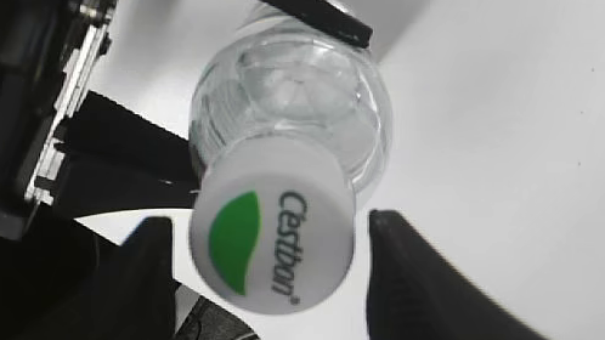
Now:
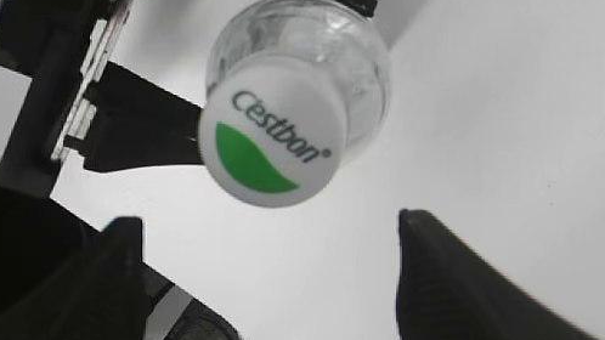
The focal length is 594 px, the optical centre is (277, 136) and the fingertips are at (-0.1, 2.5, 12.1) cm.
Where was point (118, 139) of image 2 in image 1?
[85, 183]
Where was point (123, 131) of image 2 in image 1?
[90, 176]
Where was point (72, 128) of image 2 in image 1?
[42, 168]
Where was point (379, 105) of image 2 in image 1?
[381, 142]
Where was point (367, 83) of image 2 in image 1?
[366, 119]
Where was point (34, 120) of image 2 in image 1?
out of view
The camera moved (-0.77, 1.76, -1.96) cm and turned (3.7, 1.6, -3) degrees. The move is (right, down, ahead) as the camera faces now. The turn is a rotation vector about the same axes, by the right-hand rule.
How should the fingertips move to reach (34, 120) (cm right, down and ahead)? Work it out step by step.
Same point in image 1: out of view, so can't triangulate
Depth ≈ 18.2 cm
Right of the camera = (x − centre x) × depth / focal length = (34 − 277) × 18.2 / 594 = -7.4 cm
Down from the camera = (y − centre y) × depth / focal length = (120 − 136) × 18.2 / 594 = -0.5 cm
From the fingertips = (right, down, depth) − fingertips = (-7.4, -0.5, 18.2) − (-0.1, 2.5, 12.1) = (-7.3, -3.0, 6.1) cm
Between the fingers? no
